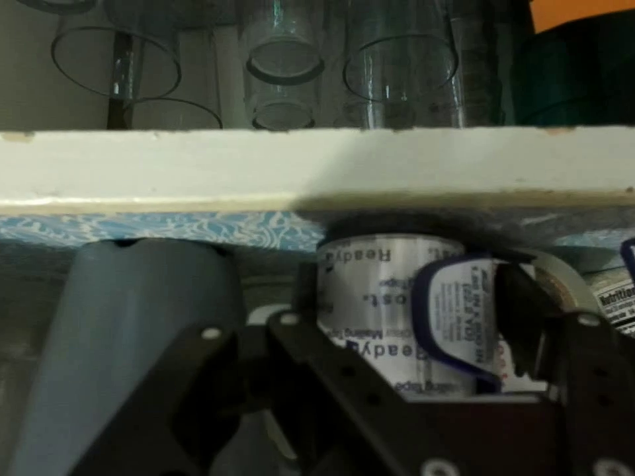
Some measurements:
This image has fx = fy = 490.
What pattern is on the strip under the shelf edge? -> White swirls on blue
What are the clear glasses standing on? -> Shelf
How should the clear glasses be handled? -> Gently, they may break
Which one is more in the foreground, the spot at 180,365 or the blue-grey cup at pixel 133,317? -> The spot at 180,365
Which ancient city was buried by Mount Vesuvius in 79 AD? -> Pompeii was buried by the eruption of Mount Vesuvius in 79 AD.
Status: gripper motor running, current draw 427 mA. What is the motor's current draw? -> 427 mA
